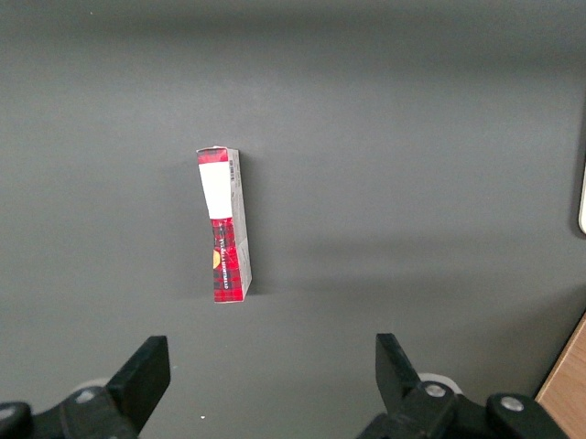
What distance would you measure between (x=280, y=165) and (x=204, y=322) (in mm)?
280

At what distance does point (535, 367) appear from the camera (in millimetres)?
594

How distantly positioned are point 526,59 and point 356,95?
0.243m

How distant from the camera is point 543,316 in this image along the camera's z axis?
57.3cm

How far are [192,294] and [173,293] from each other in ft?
0.101

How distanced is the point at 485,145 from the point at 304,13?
1.052 feet

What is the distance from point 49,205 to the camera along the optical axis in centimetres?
53.4

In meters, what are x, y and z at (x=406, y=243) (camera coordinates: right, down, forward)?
(0.171, 0.030, 0.548)

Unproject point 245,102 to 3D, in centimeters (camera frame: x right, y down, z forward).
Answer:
(-7.1, -17.4, 50.7)

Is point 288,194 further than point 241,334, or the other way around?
point 241,334

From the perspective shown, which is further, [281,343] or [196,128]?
[281,343]

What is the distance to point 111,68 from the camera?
1.627 feet

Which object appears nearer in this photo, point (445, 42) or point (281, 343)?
point (445, 42)

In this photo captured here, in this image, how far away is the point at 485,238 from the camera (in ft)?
1.794

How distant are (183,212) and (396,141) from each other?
335mm

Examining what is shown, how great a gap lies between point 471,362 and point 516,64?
46.8cm

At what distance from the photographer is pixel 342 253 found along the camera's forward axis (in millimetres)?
551

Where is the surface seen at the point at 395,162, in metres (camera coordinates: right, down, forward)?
(0.147, -0.092, 0.523)

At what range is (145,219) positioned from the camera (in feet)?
1.772

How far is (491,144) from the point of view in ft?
1.701

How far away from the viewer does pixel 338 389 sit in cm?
59.9
